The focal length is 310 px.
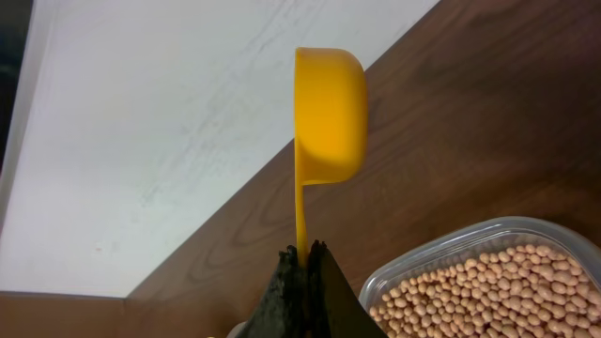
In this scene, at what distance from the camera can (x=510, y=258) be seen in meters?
0.204

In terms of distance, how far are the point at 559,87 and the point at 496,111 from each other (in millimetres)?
47

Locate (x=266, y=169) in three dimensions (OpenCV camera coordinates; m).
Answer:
(-0.058, 0.003, 0.570)

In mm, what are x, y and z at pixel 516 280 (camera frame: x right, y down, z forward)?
(143, 73, 196)

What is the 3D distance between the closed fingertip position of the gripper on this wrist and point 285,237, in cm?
37.4

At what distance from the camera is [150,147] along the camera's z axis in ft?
1.642

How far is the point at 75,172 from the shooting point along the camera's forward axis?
52.1cm

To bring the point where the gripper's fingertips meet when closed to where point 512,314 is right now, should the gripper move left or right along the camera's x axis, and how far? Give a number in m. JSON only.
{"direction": "right", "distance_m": 0.138}

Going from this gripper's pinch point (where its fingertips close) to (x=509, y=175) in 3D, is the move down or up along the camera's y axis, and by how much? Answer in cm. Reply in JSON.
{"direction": "up", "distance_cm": 2.8}

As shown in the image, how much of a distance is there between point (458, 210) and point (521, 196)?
51 millimetres

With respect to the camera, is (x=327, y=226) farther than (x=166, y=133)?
No

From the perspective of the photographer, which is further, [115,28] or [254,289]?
[254,289]

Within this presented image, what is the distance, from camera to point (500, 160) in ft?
0.879

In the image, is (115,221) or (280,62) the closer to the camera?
(280,62)

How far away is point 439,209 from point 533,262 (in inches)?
4.17

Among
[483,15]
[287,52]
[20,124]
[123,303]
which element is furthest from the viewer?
[123,303]

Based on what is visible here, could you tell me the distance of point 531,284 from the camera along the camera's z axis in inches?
7.63

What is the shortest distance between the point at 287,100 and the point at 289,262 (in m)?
0.401

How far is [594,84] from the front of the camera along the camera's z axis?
23.5 cm

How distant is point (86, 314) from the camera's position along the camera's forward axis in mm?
930

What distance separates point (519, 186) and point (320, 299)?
0.841 feet

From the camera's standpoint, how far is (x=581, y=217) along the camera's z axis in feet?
0.704

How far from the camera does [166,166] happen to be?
54.2 centimetres

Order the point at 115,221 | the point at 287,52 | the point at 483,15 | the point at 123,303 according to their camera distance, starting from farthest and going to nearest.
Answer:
the point at 123,303 > the point at 115,221 > the point at 287,52 > the point at 483,15

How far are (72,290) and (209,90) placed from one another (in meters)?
0.868

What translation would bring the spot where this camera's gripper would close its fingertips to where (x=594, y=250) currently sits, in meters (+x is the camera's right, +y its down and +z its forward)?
(0.150, 0.007, 0.057)

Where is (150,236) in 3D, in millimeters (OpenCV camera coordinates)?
(-348, 163, 720)
